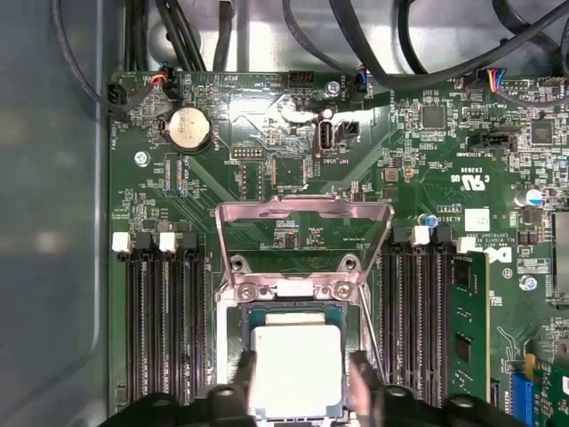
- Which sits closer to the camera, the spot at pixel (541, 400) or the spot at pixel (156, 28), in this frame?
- the spot at pixel (541, 400)
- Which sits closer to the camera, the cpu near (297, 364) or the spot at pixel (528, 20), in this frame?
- the cpu near (297, 364)
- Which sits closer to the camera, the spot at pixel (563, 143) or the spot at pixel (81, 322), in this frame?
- the spot at pixel (81, 322)
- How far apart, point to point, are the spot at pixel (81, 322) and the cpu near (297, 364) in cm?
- 10 cm
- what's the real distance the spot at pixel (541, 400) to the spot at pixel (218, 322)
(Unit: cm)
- 16 cm
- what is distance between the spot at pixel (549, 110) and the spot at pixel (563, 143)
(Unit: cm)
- 2 cm
